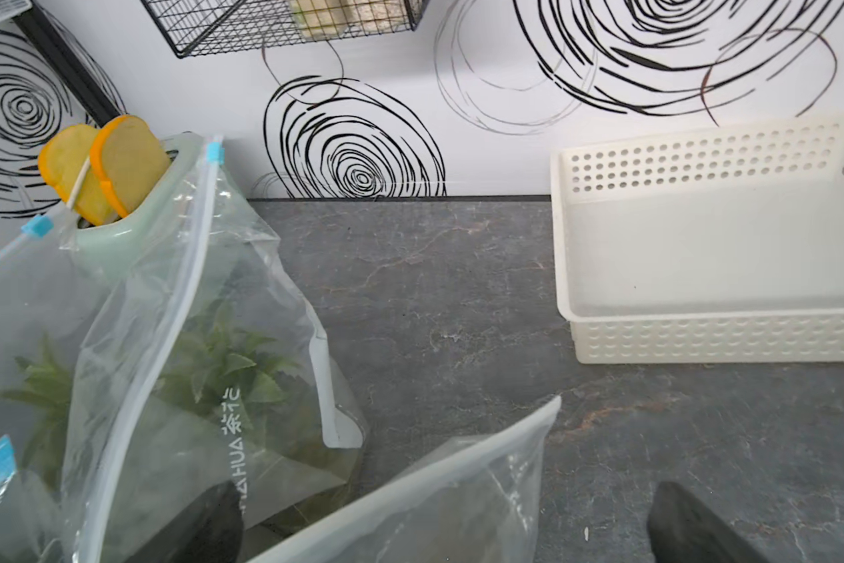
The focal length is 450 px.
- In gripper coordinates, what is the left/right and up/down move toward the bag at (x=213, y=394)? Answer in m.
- left by 0.147 metres; down by 0.111 metres
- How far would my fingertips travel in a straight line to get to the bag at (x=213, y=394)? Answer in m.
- 0.236 metres
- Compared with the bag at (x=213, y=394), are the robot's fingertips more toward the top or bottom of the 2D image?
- bottom
